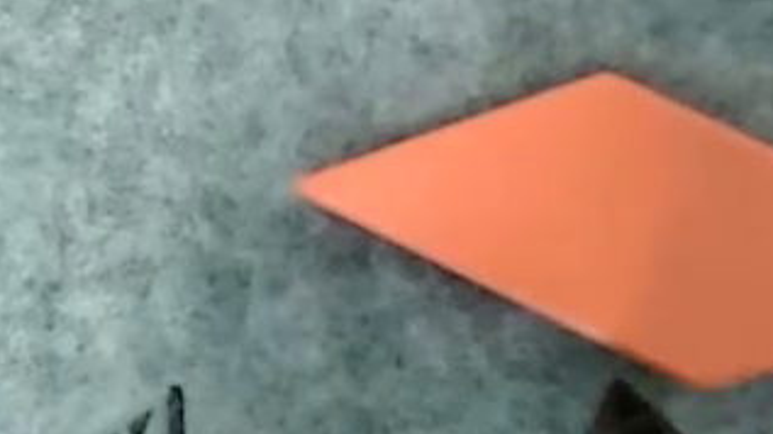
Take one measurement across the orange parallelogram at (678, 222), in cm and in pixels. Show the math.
Actual size ≈ 2.5 cm
Opposite edges: (620, 349), (724, 123)
Size in pixels = sqrt((724 - 620)^2 + (349 - 123)^2) = 249 px
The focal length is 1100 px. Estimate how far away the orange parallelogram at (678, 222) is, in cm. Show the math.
Distance = focal length * actual size / size in pixels = 1100 * 2.5 / 249 = 11.0 cm
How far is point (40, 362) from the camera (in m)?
0.131
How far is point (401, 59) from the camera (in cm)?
12.2
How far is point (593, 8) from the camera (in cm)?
11.8
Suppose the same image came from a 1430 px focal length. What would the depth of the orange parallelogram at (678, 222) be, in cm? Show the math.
Distance = focal length * actual size / size in pixels = 1430 * 2.5 / 249 = 14.4 cm
